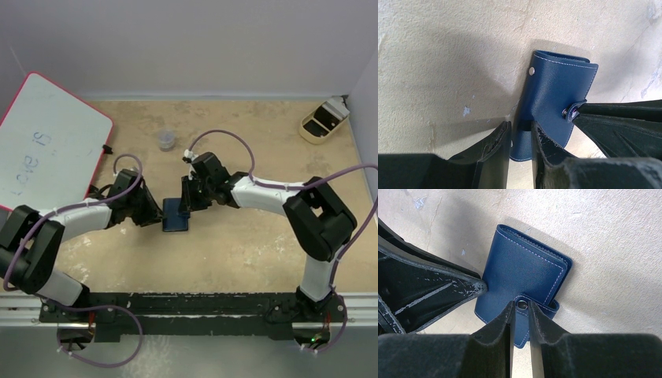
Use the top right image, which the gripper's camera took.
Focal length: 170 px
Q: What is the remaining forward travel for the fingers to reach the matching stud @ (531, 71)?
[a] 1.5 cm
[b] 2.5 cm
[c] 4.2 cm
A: [b]
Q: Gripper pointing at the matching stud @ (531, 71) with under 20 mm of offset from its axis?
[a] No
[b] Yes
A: [a]
